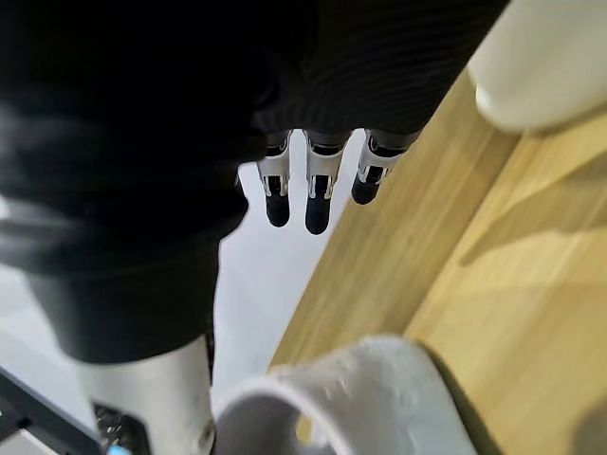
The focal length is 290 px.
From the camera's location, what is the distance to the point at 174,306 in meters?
0.05

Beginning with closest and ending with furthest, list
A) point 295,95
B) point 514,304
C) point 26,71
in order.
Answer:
point 26,71
point 295,95
point 514,304

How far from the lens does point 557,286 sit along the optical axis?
85 millimetres

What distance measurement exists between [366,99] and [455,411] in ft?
0.30

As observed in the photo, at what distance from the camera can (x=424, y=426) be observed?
8.9cm

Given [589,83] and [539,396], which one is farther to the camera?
[589,83]

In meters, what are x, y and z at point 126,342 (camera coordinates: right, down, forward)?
(-0.030, 0.018, 0.050)

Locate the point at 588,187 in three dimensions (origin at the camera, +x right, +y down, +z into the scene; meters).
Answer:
(0.096, -0.017, 0.092)

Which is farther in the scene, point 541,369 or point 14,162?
point 541,369

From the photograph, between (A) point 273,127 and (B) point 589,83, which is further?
(B) point 589,83

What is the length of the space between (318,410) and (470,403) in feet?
0.15

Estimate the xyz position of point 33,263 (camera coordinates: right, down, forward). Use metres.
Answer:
(-0.039, 0.003, 0.042)

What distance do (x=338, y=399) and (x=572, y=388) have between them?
0.198 ft

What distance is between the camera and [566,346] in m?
0.07

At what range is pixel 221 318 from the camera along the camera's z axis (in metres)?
0.27

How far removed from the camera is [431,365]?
0.358ft

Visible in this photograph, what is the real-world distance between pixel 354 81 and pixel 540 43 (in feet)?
0.34

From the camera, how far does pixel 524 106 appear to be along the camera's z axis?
0.13m

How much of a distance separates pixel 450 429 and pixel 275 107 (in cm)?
10.1

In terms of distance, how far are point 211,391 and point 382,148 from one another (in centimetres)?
27.7

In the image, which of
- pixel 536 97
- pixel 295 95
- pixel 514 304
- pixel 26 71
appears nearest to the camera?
pixel 26 71

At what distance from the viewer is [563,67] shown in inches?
4.16

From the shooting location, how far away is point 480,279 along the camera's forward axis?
0.12m
